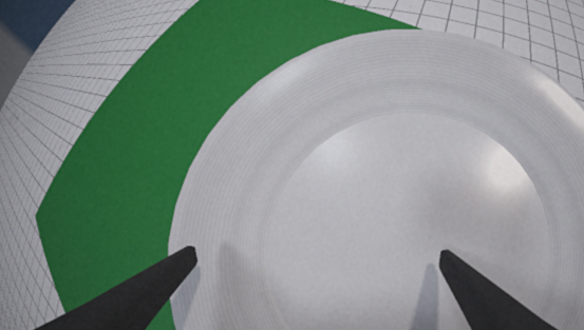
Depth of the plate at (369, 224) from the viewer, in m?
The camera is 0.11 m from the plate at (369, 224).
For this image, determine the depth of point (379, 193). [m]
Roughly 0.12 m from the viewpoint.
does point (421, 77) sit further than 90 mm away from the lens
yes
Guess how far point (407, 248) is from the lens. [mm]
About 104 mm from the camera.
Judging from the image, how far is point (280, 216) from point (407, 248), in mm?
roughly 55 mm
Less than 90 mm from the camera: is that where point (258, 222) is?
no
